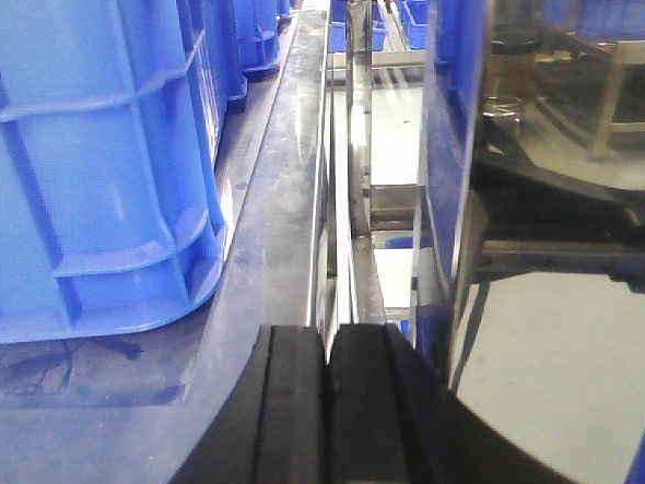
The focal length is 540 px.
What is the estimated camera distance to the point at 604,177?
11.7 cm

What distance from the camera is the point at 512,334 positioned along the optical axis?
6.23 inches

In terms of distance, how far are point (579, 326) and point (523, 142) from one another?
0.067 metres

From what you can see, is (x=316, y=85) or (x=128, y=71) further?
(x=316, y=85)

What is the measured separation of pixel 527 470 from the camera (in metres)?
0.074

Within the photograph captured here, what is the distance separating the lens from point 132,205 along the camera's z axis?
20.3cm

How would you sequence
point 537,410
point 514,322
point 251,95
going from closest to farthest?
point 514,322 < point 537,410 < point 251,95

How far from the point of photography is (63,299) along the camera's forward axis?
0.212m

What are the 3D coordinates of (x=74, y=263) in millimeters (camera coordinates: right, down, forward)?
(-95, 8, 209)

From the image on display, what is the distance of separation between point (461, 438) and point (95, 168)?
0.520ft

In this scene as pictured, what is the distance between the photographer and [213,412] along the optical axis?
19.4 centimetres

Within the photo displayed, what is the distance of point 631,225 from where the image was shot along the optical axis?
4.87 inches

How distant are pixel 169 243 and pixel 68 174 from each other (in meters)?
0.045

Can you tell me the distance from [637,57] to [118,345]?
20.1 centimetres

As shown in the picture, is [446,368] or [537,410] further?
[537,410]

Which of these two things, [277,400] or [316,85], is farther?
[316,85]

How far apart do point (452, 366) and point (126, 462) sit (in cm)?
11.0

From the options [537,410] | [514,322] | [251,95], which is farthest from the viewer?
[251,95]

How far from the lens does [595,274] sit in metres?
0.141

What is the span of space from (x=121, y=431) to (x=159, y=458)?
0.018 meters

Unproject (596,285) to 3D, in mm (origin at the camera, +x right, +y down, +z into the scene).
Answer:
(72, 11, 143)

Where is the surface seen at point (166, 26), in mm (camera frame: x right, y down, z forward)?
(-56, -78, 193)

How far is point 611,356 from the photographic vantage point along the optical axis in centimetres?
16.3
